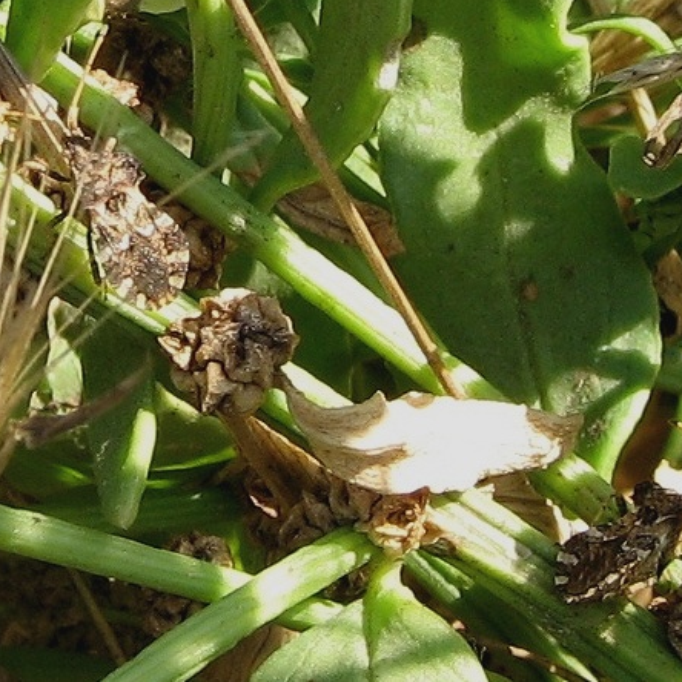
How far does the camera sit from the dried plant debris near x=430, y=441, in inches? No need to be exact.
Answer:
4 inches or so.
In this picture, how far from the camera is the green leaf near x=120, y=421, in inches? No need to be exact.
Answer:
Maybe 4 inches.
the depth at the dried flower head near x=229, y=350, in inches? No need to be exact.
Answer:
Depth: 4 inches.
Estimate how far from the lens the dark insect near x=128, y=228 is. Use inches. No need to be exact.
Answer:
It's about 4 inches away.
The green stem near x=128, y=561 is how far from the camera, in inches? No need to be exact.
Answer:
About 4 inches.
